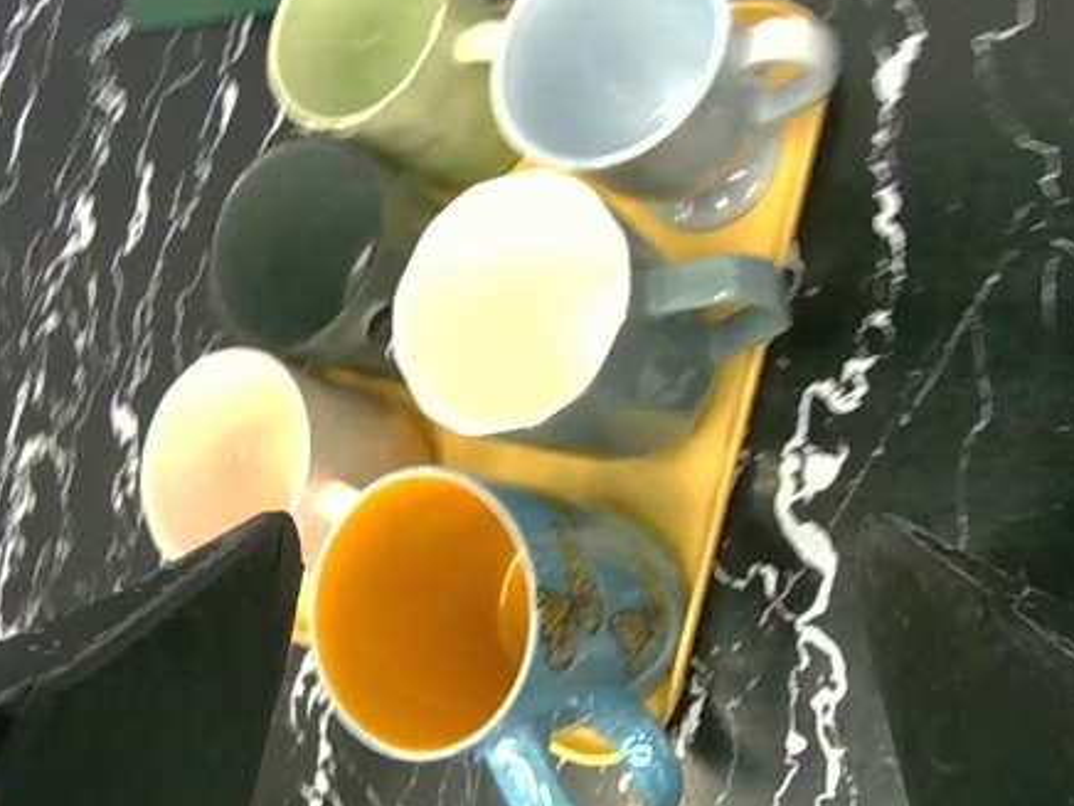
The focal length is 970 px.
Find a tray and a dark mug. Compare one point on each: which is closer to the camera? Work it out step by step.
Tray: pixel (671, 491), depth ≈ 37.8 cm
Dark mug: pixel (321, 223), depth ≈ 42.1 cm
Compare the depths: 37.8 < 42.1
Answer: tray
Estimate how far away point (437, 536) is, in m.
0.34
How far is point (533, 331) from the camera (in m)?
0.29
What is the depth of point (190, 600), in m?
0.11
